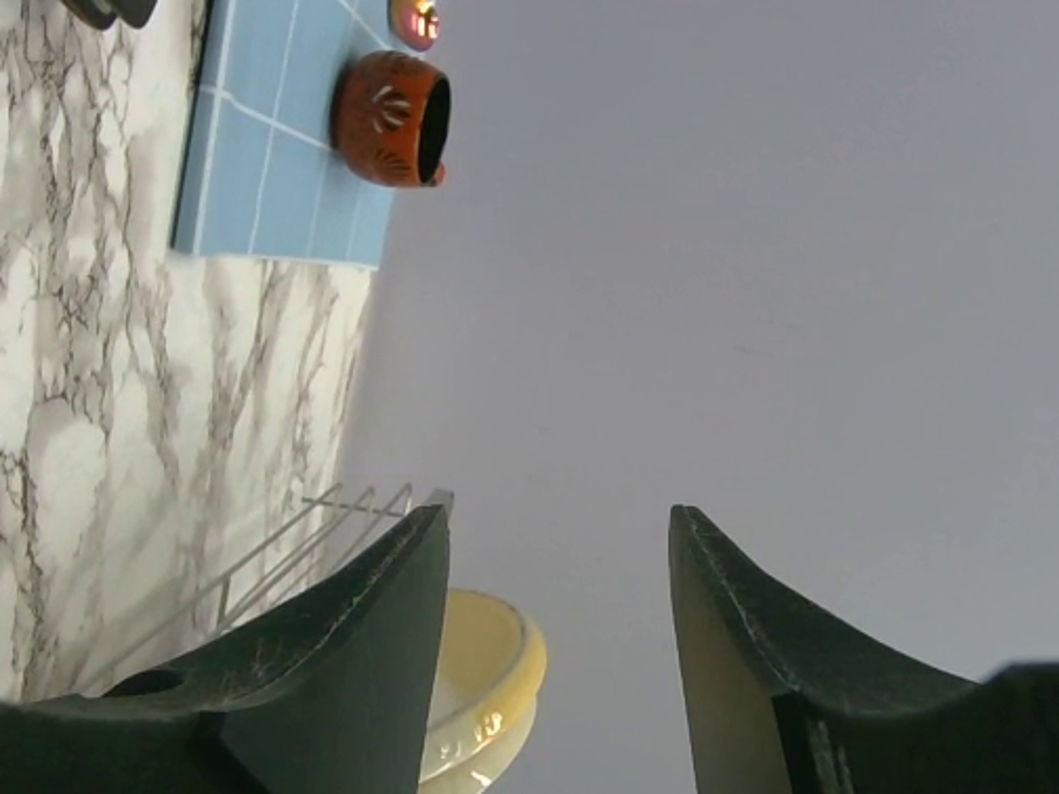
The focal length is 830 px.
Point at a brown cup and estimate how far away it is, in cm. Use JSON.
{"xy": [389, 101], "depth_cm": 49.2}
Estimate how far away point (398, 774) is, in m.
0.11
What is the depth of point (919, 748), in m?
0.04
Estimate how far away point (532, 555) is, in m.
0.73
